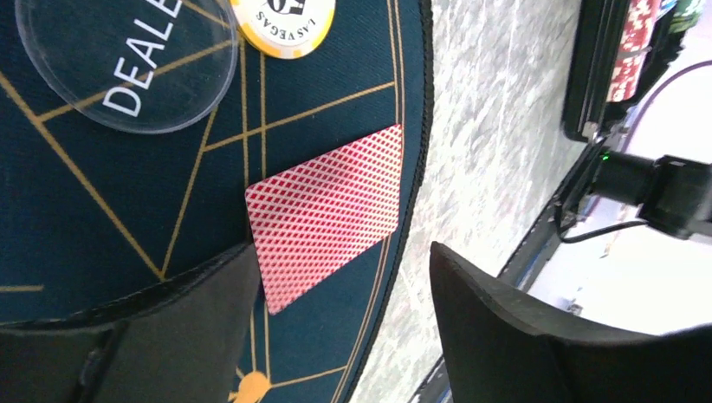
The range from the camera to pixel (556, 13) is 27.9 centimeters.
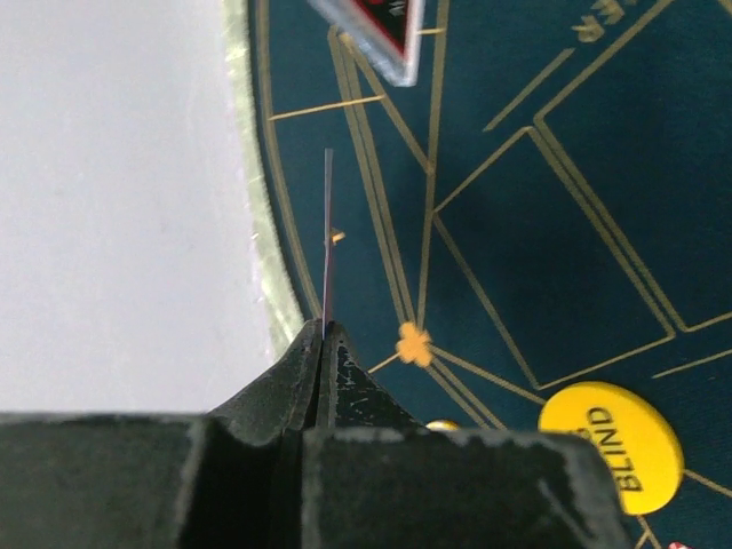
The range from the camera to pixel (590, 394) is 18.6 centimeters.
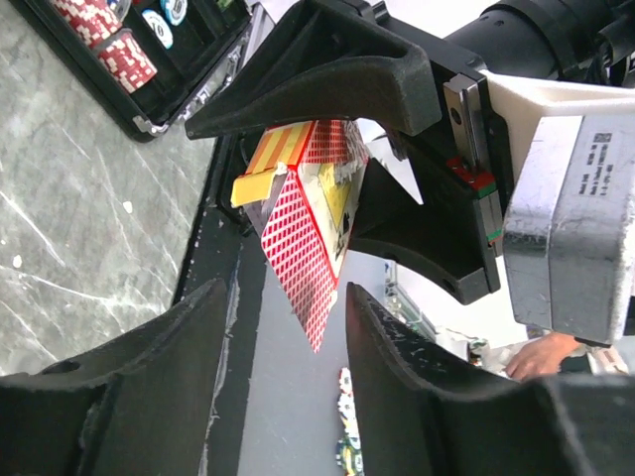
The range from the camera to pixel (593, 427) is 3.2 centimeters.
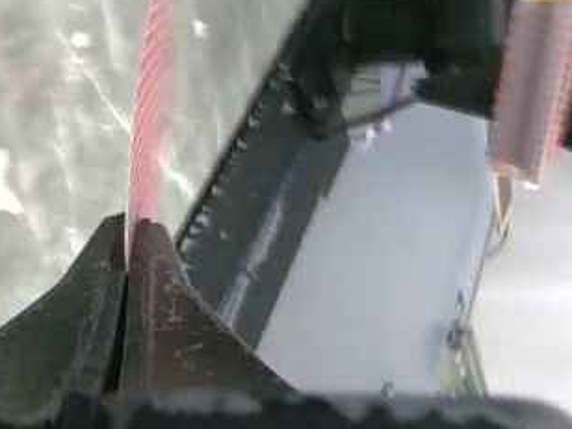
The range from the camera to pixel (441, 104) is 32.9 centimeters.
